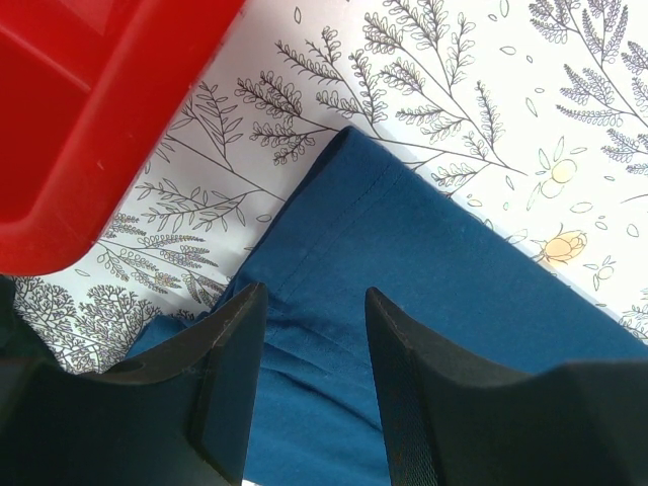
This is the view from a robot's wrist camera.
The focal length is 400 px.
| estimated depth of the surface at <119, 225> (centimetres) | 16.9 |
| the surface at <363, 390> minus the surface at <185, 80> depth (centimetres) | 14.2 |
| 3D distance between the surface at <411, 69> and the surface at <112, 174> (centimetres) | 11.0 |
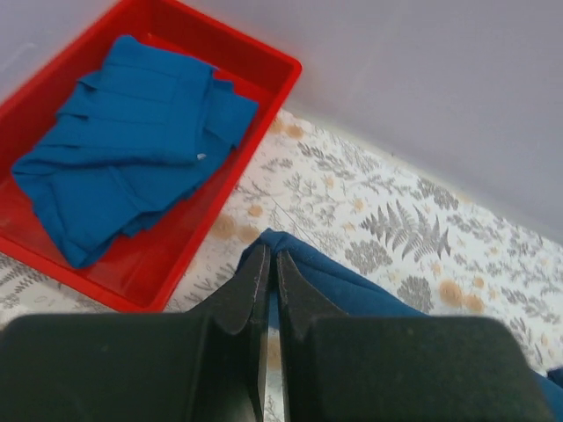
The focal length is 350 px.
| estimated depth of the surface at <301, 89> (centimetres) | 58.3 |
| 3D distance between the surface at <282, 191> and the surface at <301, 89> (centimetres) | 18.8 |
